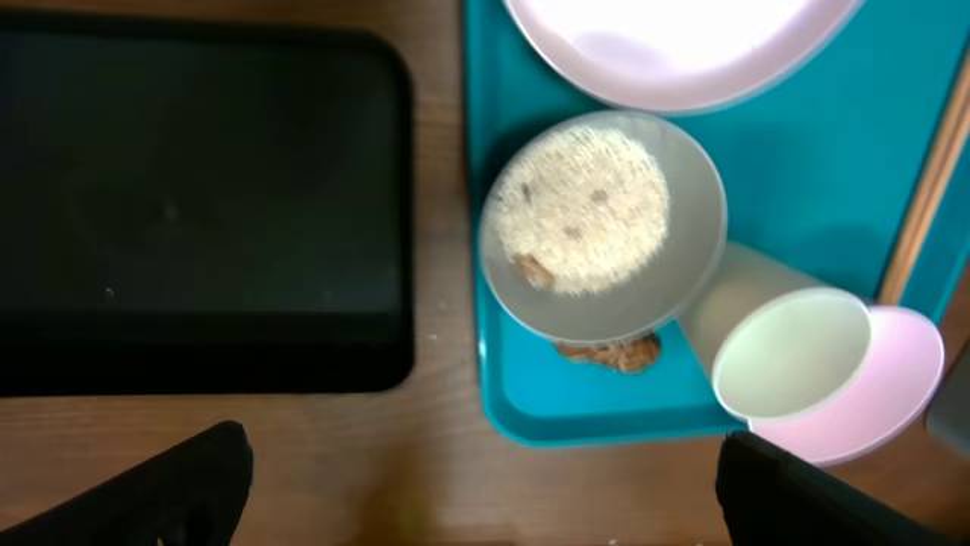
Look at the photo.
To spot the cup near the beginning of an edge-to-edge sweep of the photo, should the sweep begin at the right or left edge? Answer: right
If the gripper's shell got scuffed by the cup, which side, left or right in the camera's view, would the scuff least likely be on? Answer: left
